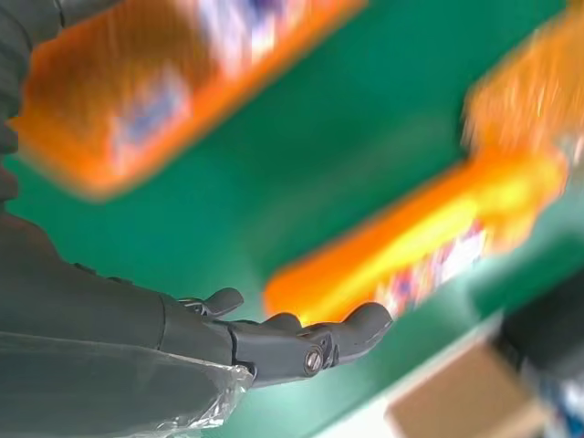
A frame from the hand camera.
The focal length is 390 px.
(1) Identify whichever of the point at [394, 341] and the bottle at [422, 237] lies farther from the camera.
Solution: The point at [394, 341], by depth.
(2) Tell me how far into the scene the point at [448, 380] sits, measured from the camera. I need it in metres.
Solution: 0.693 metres.
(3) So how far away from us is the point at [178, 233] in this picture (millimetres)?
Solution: 302 millimetres, roughly.
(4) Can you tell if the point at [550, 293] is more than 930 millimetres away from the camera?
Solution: No
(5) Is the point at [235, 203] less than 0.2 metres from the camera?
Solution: No
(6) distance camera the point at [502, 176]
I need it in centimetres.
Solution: Depth: 31.6 centimetres.
